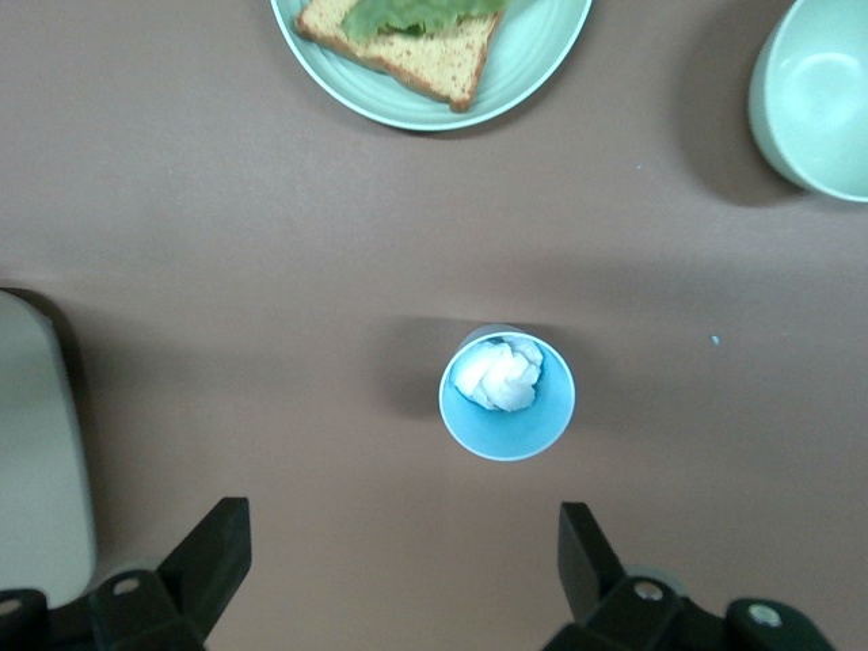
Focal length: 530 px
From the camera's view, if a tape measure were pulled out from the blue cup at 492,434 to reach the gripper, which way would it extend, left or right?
left
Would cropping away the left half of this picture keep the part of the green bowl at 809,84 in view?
yes
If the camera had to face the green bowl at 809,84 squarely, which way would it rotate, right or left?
right
